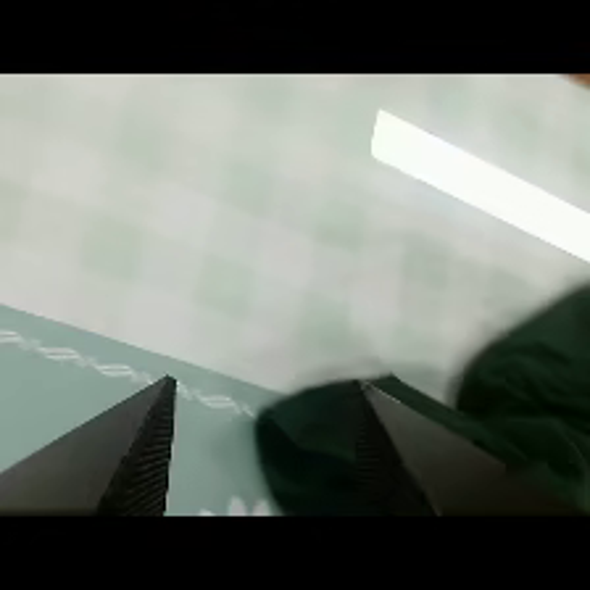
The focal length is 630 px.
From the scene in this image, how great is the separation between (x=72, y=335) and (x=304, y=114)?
23.9cm

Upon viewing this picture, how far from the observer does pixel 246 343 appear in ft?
1.412

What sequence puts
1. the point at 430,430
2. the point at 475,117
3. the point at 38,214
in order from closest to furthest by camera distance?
the point at 430,430 < the point at 38,214 < the point at 475,117

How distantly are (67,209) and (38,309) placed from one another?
6.8cm

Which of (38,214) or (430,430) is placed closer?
(430,430)

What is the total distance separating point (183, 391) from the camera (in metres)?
0.408

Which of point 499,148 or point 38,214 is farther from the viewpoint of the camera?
point 499,148

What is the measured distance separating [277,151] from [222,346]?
0.503ft

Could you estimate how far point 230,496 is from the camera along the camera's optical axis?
40.6 centimetres

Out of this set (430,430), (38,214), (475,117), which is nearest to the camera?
(430,430)

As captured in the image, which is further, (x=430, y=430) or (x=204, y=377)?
(x=204, y=377)

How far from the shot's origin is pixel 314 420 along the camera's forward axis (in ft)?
1.381

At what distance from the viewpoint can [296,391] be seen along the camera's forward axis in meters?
0.436

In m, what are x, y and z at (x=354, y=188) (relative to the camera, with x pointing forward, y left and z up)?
(0.486, -0.061, 0.090)

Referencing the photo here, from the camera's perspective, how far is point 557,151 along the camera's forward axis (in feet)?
1.876

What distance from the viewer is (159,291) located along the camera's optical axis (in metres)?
0.415

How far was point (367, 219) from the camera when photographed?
48.4 centimetres

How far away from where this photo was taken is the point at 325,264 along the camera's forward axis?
0.463 metres

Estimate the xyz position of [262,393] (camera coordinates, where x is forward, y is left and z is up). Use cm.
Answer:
(42.7, 0.9, -6.0)

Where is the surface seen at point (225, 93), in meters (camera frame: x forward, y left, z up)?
(0.462, 0.036, 0.155)

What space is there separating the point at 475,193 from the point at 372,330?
0.159 m

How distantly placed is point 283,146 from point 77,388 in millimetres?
228

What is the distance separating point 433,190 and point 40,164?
29.9 cm
